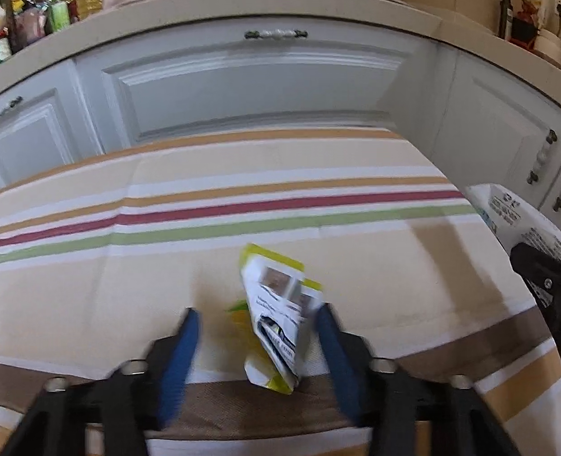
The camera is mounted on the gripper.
1. What's the distance to the point at (345,451) from the camera position in centimetres?
About 8.5 centimeters
2. depth from camera for the point at (472,177)
[centimetres]
About 52.1 centimeters
3. How far from the camera would you say the point at (129,289) is in centimetres?
About 13.8 centimeters
4. Please estimate how far the point at (129,289) lies from the point at (213,453). [centimetres]
About 10.0 centimeters
5. Depth order question: does the point at (309,82) come after the point at (449,260) going away from the camera? Yes or no?
Yes
6. what depth is the point at (213,453) at
[centimetres]
About 8.3 centimeters
7. Depth reading at the point at (305,266) in centimetres?
About 15.5 centimeters
8. How much is the distance from the point at (345,451) to the point at (449,260) in centimetres?
About 13.3 centimeters
